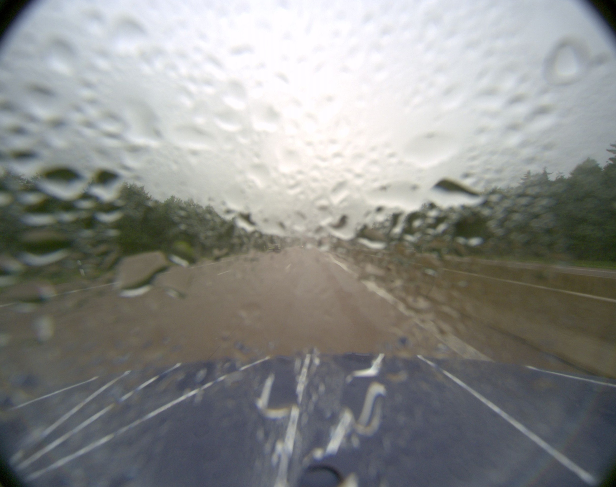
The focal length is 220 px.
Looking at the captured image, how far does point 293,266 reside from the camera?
1575cm

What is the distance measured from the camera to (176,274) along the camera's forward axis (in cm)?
1328

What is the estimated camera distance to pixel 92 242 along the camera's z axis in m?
24.7

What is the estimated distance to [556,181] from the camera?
47.1m

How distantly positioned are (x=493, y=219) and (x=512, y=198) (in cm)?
523

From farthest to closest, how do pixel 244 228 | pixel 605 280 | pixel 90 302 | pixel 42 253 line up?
1. pixel 244 228
2. pixel 42 253
3. pixel 605 280
4. pixel 90 302

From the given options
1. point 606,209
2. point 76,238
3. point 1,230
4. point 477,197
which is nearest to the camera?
point 1,230

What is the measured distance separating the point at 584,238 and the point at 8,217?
6727 cm

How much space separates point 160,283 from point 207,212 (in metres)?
51.9

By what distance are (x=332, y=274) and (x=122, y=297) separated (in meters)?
8.54

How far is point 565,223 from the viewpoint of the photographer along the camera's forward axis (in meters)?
35.8

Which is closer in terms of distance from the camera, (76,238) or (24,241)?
(24,241)

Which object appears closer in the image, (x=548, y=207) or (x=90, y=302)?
(x=90, y=302)

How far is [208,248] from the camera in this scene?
54342mm

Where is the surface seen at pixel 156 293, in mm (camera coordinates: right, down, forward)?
(-5712, 1758, 8059)

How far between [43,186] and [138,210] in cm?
1111

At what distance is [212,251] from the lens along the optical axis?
57.9 metres

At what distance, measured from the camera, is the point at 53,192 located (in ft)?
105

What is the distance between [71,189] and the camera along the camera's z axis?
33602mm

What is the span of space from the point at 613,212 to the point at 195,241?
70.5m

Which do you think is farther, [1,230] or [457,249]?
[457,249]

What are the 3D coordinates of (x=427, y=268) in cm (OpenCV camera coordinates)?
(550, 102, 1003)

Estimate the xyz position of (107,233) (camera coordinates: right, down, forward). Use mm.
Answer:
(-23686, -1483, 25412)
